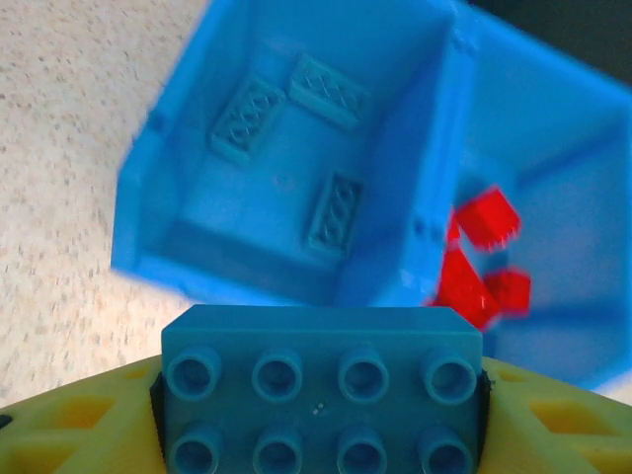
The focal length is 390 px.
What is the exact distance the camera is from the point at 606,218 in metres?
0.268

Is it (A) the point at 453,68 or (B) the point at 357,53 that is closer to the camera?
(A) the point at 453,68

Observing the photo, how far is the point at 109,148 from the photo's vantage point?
28.2 centimetres

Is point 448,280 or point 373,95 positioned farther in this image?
point 373,95

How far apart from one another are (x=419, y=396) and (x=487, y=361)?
0.021 metres

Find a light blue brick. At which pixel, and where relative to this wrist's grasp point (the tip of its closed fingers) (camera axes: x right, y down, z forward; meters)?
[321,385], offset (0.000, -0.005, -0.019)

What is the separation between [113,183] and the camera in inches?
10.87

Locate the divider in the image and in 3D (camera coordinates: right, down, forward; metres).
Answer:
[449,128], at (0.080, -0.064, 0.229)

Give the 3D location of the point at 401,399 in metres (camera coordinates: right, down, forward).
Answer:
(0.017, 0.032, 0.074)

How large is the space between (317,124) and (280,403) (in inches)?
11.25

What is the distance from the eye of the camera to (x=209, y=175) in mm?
293

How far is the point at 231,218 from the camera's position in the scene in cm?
29.0

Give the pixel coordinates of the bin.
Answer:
(227,281)

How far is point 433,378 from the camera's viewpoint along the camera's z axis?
0.244 feet

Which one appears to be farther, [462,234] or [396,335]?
[462,234]

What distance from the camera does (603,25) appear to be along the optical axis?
38.3 centimetres

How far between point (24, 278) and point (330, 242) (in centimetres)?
20.5

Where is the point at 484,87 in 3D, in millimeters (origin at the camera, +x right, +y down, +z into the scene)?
(133, -118, 302)

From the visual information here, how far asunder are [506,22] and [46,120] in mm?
442

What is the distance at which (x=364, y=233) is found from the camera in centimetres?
27.2
